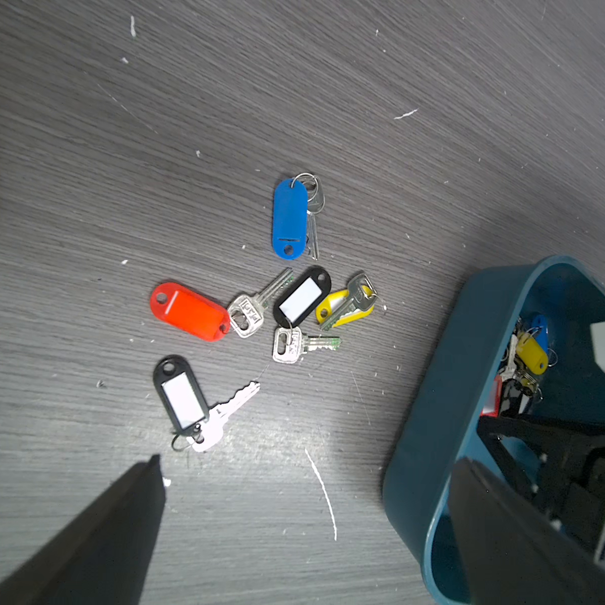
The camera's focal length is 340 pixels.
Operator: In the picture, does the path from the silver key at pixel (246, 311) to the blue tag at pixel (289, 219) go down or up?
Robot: Up
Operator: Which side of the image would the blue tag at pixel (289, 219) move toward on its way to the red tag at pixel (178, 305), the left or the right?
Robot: Left
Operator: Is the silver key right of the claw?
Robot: No
